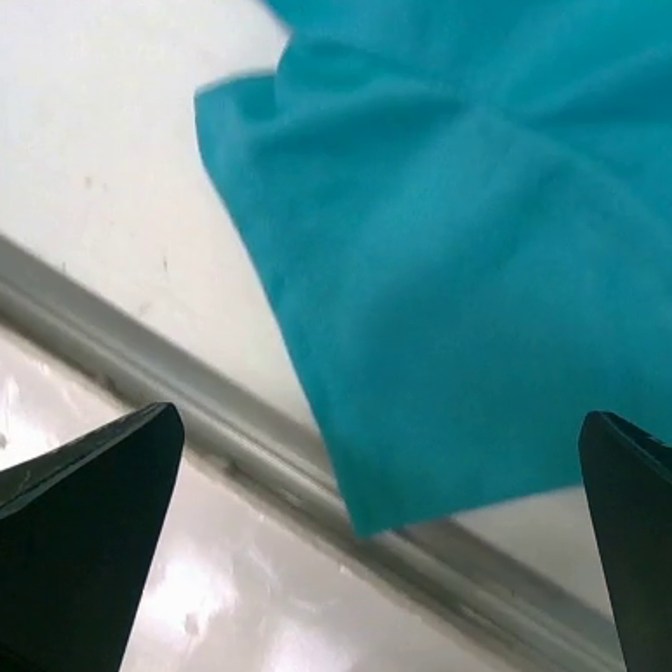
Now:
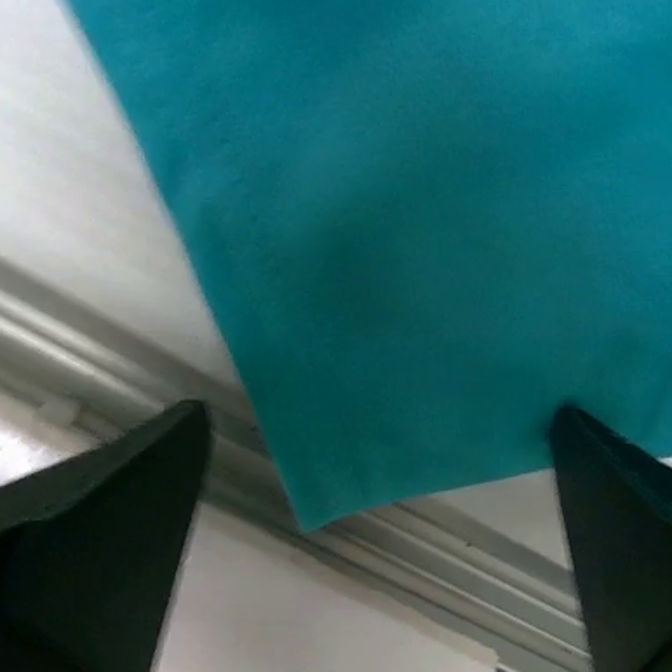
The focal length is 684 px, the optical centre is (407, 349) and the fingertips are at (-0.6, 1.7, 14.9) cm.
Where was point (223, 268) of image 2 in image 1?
[304, 350]
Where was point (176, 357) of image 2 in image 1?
[287, 416]
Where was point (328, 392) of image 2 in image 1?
[374, 433]
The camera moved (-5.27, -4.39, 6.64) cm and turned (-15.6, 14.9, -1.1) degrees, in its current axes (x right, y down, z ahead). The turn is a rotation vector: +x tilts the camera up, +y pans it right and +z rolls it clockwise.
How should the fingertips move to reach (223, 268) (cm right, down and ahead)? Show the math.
Same point in image 1: (304, 350)
Lens distortion: small
Without the rotation = (304, 350) rotated by (15.6, -14.9, 1.1) degrees = (103, 146)
Parallax in y = 146 - 268 = -122 px
Pixels from centre = 146 - 349 = -203 px
Depth = (focal length · move down - pixels from centre · move ahead) / parallax = (684 · (-4.39) - (-203) · 6.64) / (-122) = (-3002.76 - (-1347.92)) / (-122) = -1654.84 / (-122) = 13.6 cm
Right of the camera = (x - centre x) · depth / focal length = (223 - 407) · 13.6 / 684 = -3.7 cm
Down from the camera = (y - centre y) · depth / focal length = (268 - 349) · 13.6 / 684 = -1.6 cm
From the fingertips = (right, down, depth) - fingertips = (-3.7, -1.6, 13.6) - (-0.6, 1.7, 14.9) = (-3.1, -3.3, -1.3) cm
If I closed now, would that point be between the fingertips? no
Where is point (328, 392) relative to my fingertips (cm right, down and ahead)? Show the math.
Same point in image 1: (374, 433)
Lens distortion: small
Without the rotation = (374, 433) rotated by (15.6, -14.9, 1.1) degrees = (188, 242)
Parallax in y = 242 - 392 = -150 px
Pixels from centre = 242 - 349 = -107 px
Depth = (focal length · move down - pixels from centre · move ahead) / parallax = (684 · (-4.39) - (-107) · 6.64) / (-150) = (-3002.76 - (-710.48)) / (-150) = -2292.28 / (-150) = 15.3 cm
Right of the camera = (x - centre x) · depth / focal length = (328 - 407) · 15.3 / 684 = -1.8 cm
Down from the camera = (y - centre y) · depth / focal length = (392 - 349) · 15.3 / 684 = 1.0 cm
From the fingertips = (right, down, depth) - fingertips = (-1.8, 1.0, 15.3) - (-0.6, 1.7, 14.9) = (-1.2, -0.7, 0.4) cm
If I closed now, would that point be between the fingertips? maybe
